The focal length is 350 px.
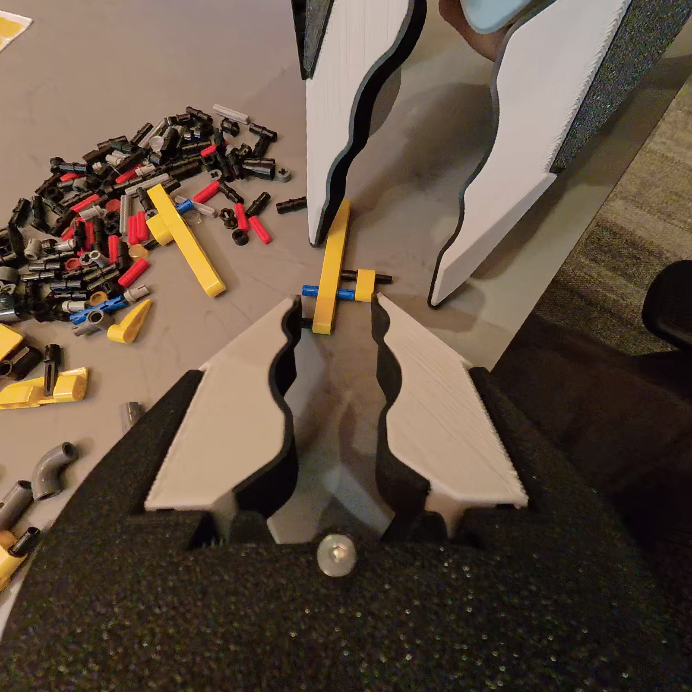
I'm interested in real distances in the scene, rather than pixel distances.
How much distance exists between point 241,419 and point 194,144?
0.177m

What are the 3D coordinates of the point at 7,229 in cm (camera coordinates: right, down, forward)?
(-16.8, -5.8, 16.6)

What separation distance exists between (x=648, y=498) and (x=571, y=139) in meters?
0.209

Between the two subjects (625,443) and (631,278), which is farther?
(631,278)

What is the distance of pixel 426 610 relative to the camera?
0.048m

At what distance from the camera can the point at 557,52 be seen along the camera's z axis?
3.66 inches

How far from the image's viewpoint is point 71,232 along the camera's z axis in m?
0.168

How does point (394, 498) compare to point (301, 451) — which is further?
point (301, 451)

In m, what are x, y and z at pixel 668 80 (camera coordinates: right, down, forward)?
(0.185, -0.154, 0.200)

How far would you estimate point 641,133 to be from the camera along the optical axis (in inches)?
7.38

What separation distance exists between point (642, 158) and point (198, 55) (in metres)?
1.411

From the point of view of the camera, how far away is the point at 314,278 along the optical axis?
0.164 metres

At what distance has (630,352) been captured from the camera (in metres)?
0.904

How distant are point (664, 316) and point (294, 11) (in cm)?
30.5

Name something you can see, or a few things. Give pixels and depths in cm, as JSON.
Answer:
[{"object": "table", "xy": [127, 67], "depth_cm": 21.4}, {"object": "small yellow beam assembly", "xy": [332, 273], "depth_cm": 15.8}]

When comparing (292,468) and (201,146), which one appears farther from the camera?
(201,146)

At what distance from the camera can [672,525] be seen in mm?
168

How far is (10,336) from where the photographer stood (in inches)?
5.74
